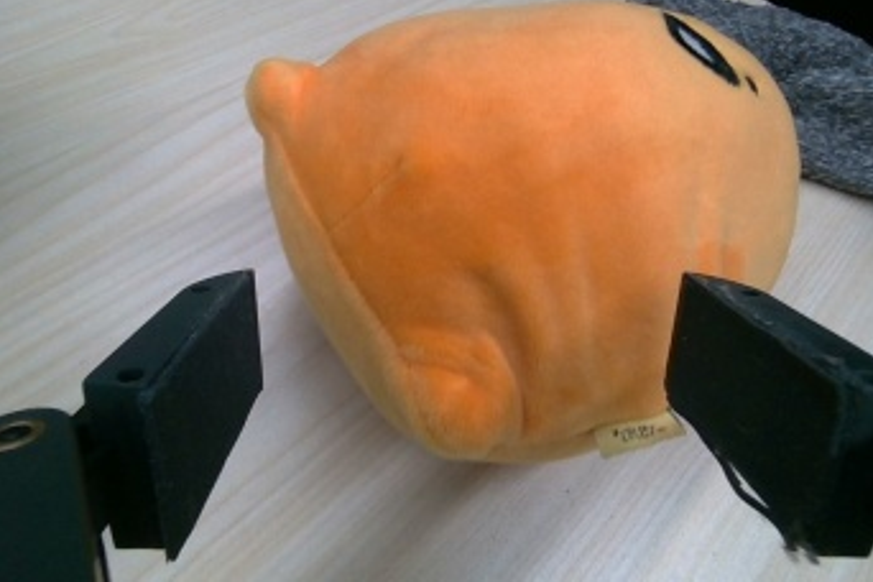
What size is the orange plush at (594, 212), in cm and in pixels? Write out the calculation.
Real span ≈ 12.2 cm
Edges: (299, 280), (797, 167)
Apparent span = √((797 - 299)² + (280 - 167)²) = 511 px
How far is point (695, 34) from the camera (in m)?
0.127
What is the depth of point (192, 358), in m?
0.076
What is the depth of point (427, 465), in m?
0.172
